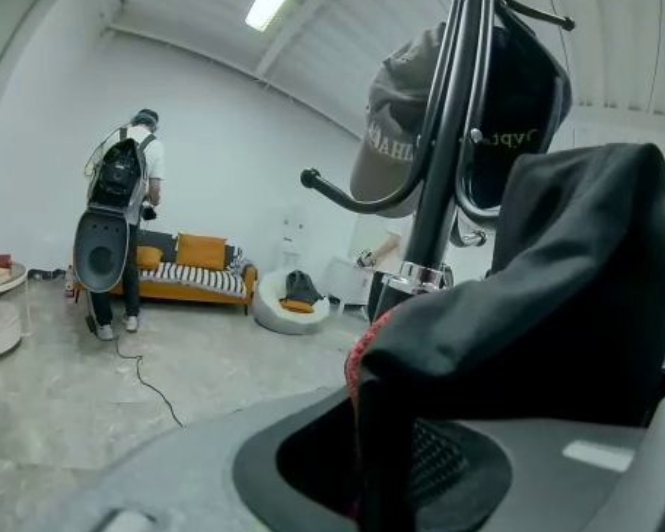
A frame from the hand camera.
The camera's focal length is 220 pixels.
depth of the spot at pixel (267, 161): 261.3 centimeters.
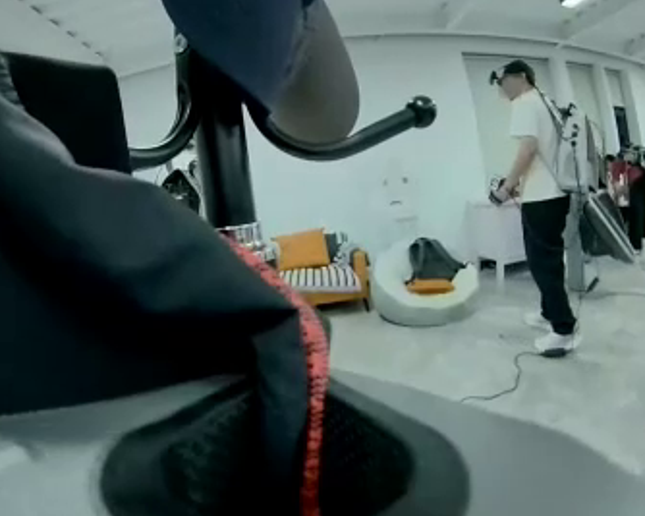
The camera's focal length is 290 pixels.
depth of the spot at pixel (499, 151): 293.8 centimeters.
